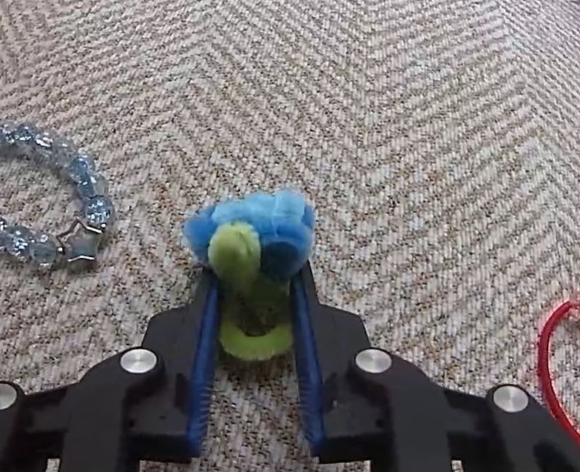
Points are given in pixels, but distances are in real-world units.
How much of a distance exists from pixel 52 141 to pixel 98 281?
60 millimetres

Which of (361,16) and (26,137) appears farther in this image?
(361,16)

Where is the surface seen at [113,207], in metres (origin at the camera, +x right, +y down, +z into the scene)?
(-0.057, -0.008, 0.139)

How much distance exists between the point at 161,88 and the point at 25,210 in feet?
0.233

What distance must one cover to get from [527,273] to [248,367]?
10.1 cm

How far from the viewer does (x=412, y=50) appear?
191 millimetres

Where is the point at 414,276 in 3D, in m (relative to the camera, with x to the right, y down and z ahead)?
(0.040, 0.014, 0.142)

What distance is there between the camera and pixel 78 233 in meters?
0.135

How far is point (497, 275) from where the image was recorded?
145 mm

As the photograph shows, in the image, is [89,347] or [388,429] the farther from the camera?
[89,347]

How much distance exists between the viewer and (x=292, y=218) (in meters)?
0.110

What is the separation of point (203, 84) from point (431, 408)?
0.143m

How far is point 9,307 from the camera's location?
12.2cm

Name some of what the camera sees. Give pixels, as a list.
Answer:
- light blue crystal bracelet (32, 195)

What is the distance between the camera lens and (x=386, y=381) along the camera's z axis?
0.258 feet

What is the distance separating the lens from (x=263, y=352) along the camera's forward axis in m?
0.121

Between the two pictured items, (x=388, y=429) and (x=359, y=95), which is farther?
(x=359, y=95)

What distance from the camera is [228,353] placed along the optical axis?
0.120m
